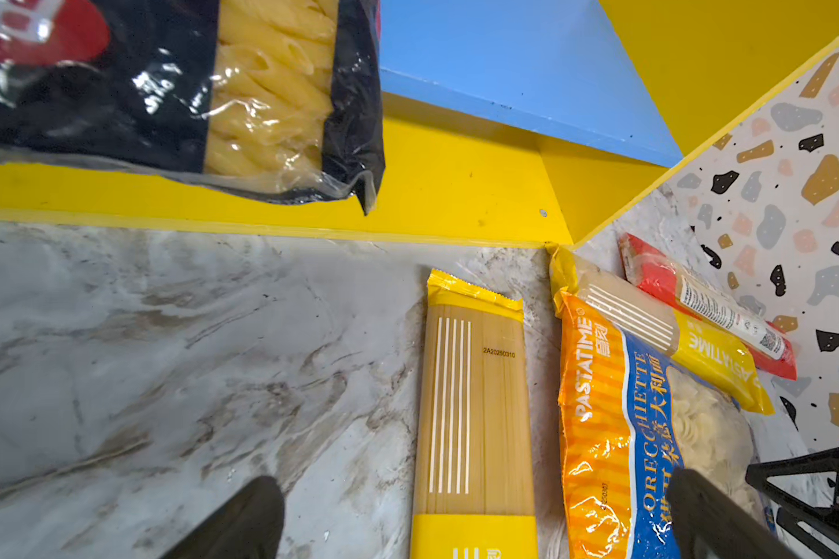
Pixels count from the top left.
**Question:** If this photo were printed across a two-page spread, which page would the Barilla bag located at (166, 43) be on, left or right?
a: right
b: left
**Answer:** b

**Question:** Taking x to grow rightward, would the offset dx = x_centre - x_object for the red pack be negative or positive?
a: negative
b: positive
**Answer:** a

**Question:** If the gripper's lateral error is its position minus the red pack's, with leftward positive in the camera view, is that error negative or positive?
a: positive
b: negative
**Answer:** a

